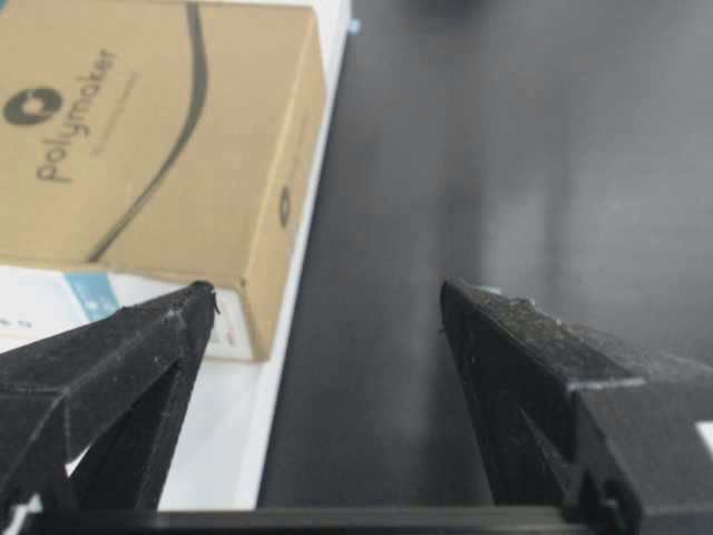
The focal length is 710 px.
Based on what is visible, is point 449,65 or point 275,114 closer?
point 275,114

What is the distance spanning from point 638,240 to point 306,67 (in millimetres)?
259

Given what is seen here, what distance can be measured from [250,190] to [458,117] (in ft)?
0.888

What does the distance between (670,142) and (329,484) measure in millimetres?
378

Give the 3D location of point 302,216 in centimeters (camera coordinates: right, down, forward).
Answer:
(-2.6, -2.9, 44.7)

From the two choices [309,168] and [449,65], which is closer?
[309,168]

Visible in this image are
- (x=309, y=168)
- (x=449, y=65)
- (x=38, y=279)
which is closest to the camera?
(x=38, y=279)

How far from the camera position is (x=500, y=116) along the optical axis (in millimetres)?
577

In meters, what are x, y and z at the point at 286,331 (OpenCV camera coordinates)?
(-0.036, 0.043, 0.448)

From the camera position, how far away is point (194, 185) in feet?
1.191

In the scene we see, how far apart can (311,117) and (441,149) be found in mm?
140

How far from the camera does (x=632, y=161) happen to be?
54.4 cm

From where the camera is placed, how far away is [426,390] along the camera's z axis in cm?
42.2

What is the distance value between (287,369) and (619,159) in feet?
1.007

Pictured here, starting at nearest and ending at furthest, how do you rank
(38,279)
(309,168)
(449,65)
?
1. (38,279)
2. (309,168)
3. (449,65)

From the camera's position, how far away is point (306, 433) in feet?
1.333

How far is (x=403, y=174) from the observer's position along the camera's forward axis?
1.774ft

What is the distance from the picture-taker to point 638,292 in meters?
0.466

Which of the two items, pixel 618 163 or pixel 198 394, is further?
pixel 618 163

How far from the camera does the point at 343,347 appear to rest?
44.4cm

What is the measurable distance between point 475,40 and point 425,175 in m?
0.166

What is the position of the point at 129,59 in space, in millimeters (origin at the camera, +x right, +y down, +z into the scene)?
(-131, -124, 433)

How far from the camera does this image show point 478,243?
0.497 m
